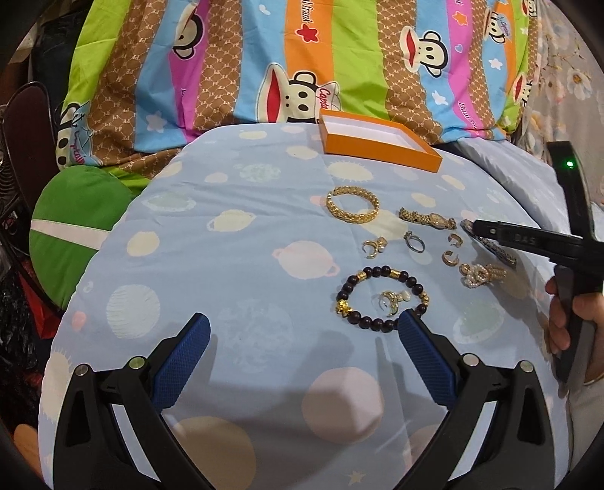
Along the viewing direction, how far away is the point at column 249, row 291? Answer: Around 16 centimetres
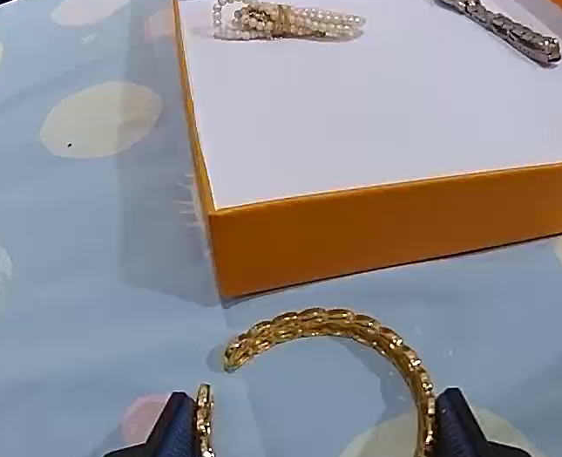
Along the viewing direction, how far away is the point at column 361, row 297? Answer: Around 14 centimetres
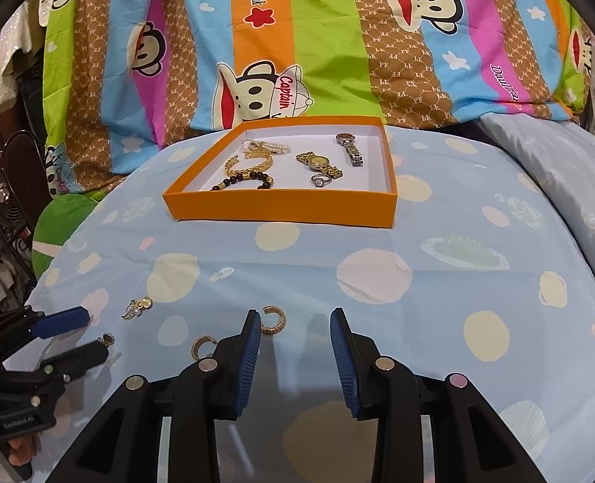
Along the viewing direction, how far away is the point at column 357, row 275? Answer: Around 16 centimetres
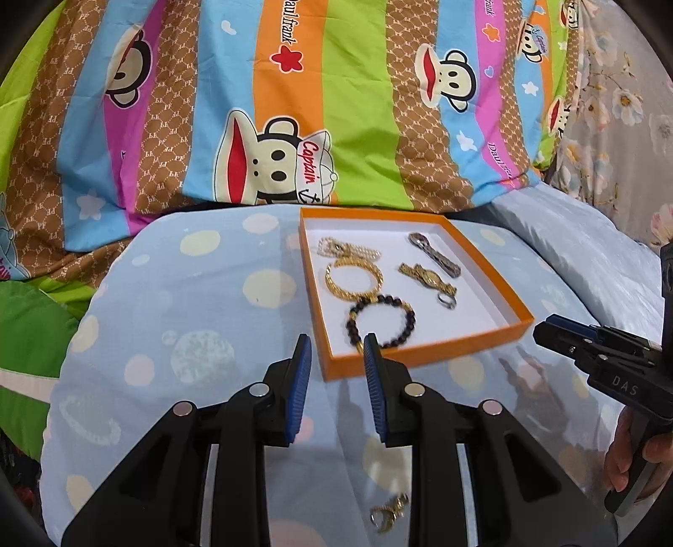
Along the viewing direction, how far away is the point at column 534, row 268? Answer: Around 33 centimetres
